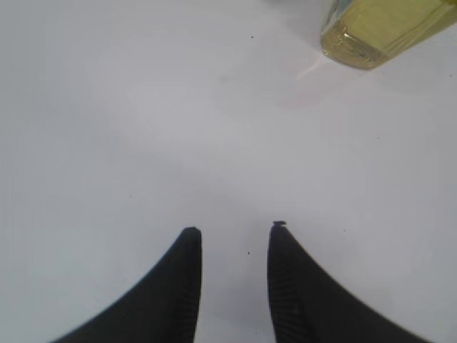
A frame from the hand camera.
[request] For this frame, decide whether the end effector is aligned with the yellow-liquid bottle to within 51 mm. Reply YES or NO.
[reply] NO
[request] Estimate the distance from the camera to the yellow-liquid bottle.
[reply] 259 mm
